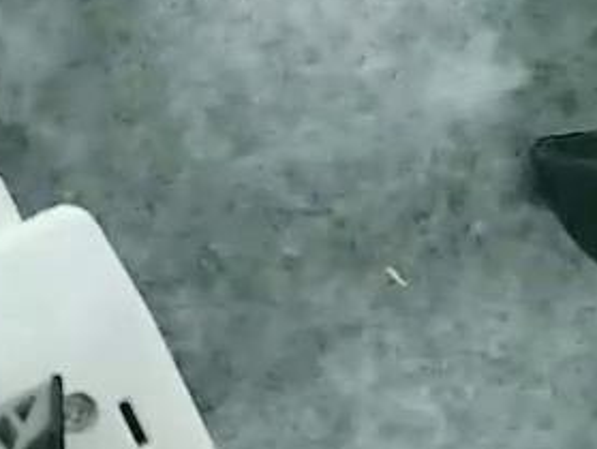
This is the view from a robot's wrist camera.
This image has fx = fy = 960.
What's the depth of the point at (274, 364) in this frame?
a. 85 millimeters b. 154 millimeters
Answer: b
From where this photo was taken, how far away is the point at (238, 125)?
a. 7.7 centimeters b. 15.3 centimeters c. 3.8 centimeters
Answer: b
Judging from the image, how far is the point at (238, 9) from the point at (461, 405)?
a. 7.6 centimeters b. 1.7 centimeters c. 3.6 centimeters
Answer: a
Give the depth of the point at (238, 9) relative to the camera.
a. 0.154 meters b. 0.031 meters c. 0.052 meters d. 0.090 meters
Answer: a
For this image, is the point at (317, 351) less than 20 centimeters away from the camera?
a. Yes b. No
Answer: a
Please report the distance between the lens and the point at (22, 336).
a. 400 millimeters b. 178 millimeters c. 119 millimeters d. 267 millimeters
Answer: c
